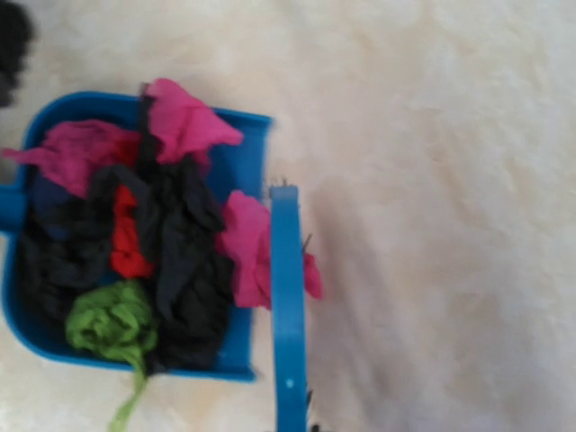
Which would the camera see as farther away: the surface at <146, 76> or the surface at <447, 24>? The surface at <447, 24>.
What's the depth to the surface at <40, 399>? Roughly is fine. About 18cm.
How far into the scene is the surface at <337, 359>, counting from the camera? Roughly is fine. About 22cm.
Estimate how far from the lens the surface at <451, 212> is. Roughly is fine. About 25cm.
From the camera, how far is the surface at <306, 22>? Roughly is fine. About 25cm.
How far away does the surface at <502, 77> sit from the point where this was shot? Roughly is fine. About 28cm.
